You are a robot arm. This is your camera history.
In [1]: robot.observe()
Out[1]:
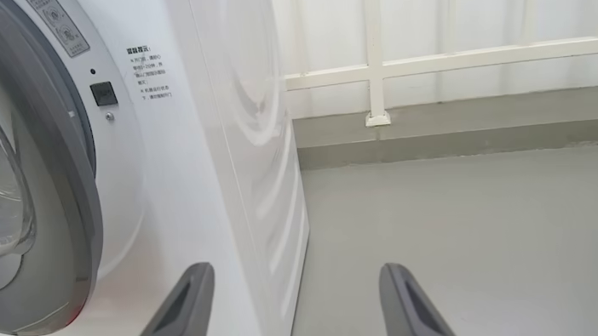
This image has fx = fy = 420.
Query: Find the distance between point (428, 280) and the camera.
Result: ~30.7 inches
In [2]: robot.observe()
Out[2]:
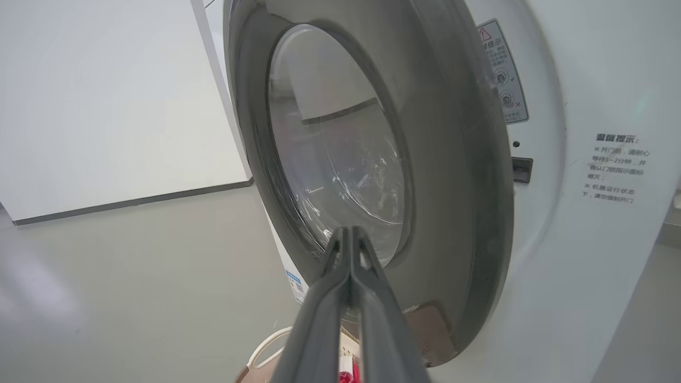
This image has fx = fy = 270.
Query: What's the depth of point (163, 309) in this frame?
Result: ~33.7 inches
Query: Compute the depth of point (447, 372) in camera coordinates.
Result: ~15.7 inches
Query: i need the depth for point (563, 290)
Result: ~8.9 inches
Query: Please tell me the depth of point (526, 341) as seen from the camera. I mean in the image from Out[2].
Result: ~10.8 inches
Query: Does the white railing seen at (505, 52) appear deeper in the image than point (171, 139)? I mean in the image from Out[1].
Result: yep
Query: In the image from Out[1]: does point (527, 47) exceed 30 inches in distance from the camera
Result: yep
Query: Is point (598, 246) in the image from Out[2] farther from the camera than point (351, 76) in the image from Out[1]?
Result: nope
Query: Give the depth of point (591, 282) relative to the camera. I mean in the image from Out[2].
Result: ~8.2 inches
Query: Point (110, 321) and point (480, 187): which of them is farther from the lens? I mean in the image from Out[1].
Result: point (480, 187)
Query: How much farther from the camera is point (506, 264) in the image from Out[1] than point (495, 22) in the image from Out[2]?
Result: 22.9 inches
